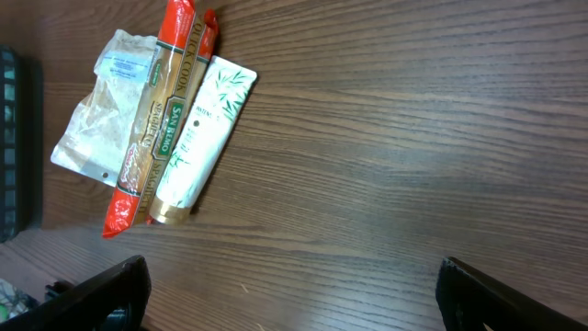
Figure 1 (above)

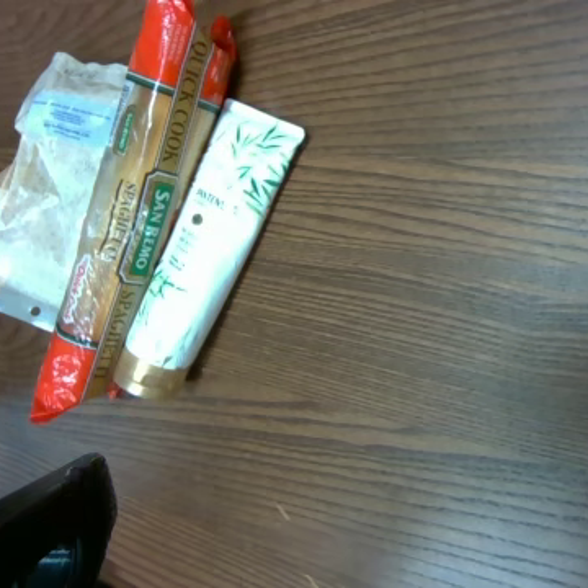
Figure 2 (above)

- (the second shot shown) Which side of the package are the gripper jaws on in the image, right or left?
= right
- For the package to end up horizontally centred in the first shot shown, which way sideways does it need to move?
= right
